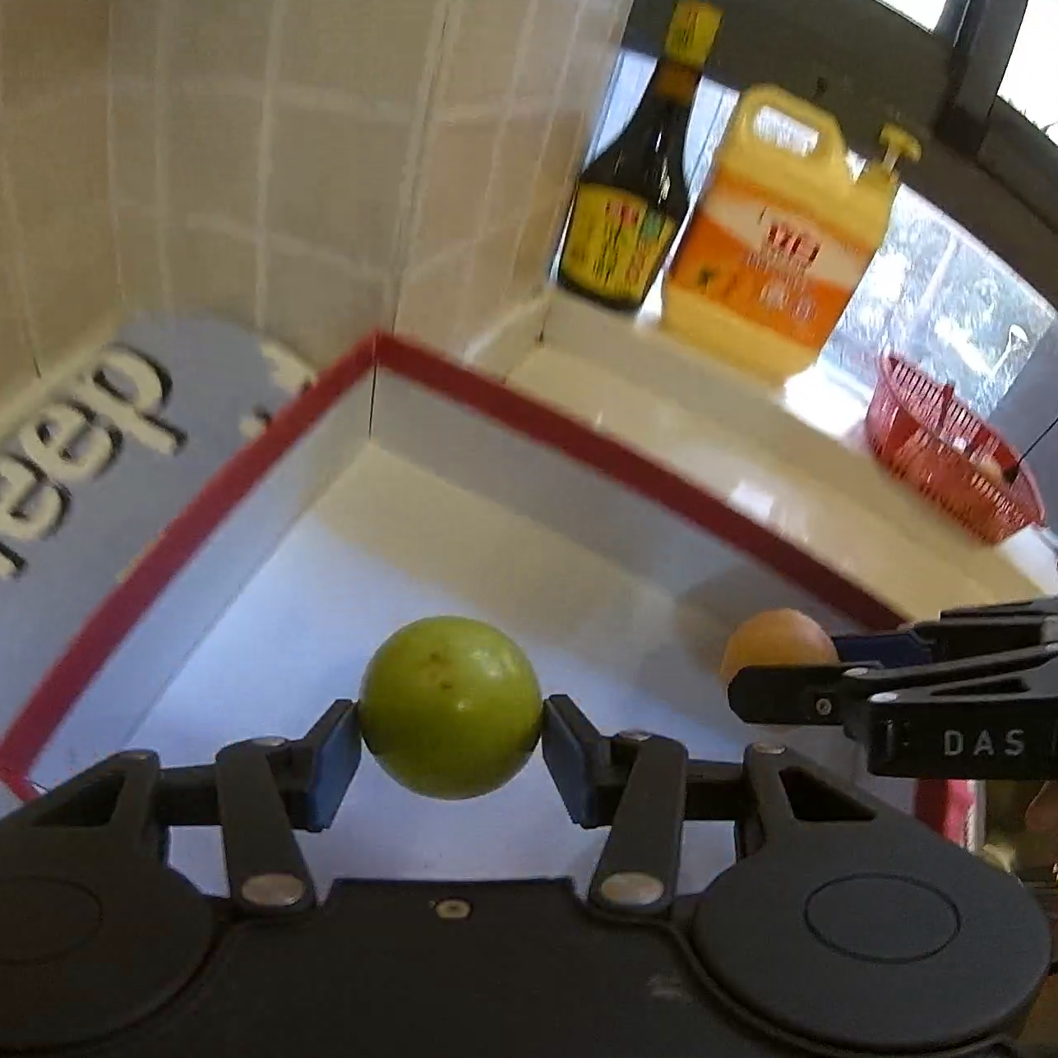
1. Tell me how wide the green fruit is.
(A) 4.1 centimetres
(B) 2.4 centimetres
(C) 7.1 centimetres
(A) 4.1 centimetres
